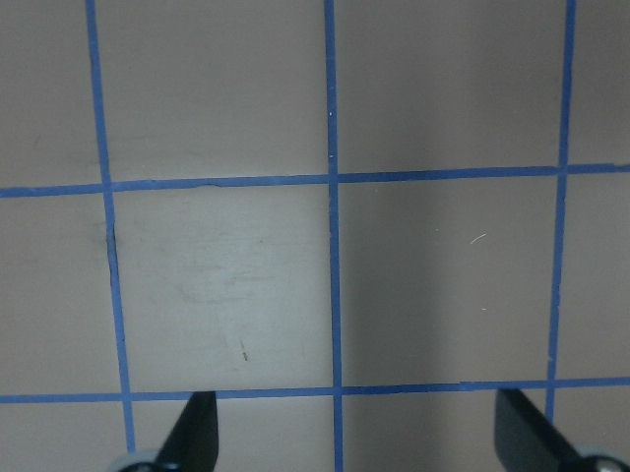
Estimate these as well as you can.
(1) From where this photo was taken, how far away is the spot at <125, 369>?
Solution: Around 0.513 m
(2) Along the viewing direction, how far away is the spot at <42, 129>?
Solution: Around 0.474 m
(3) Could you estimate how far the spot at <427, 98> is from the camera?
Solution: Around 0.467 m
